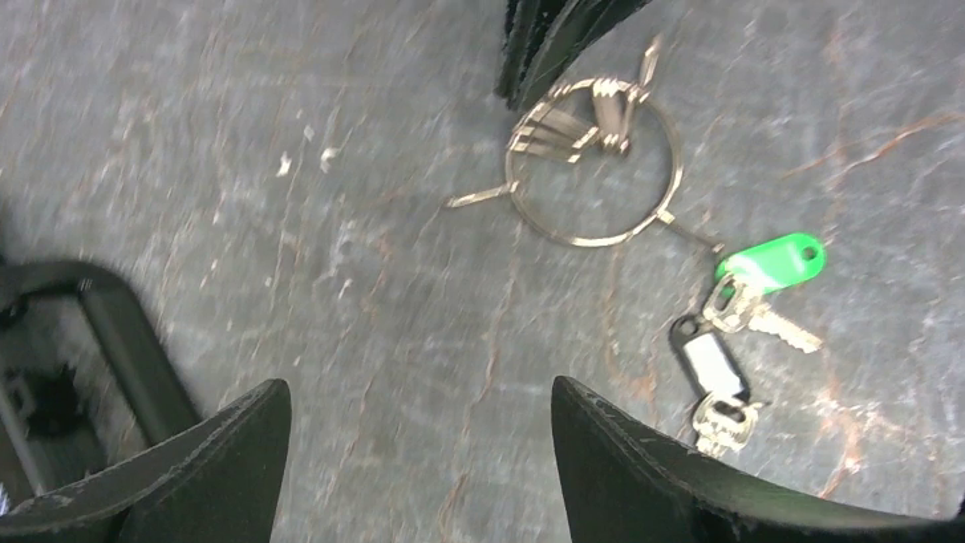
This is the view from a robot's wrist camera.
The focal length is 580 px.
1. Which way, left or right, would I slide the gripper in a photo edit to move it away from the green key @ column 778, row 264?
left
2. Would a gripper nudging the green key @ column 778, row 264 straight to the image's closest side edge push it left or right?
right
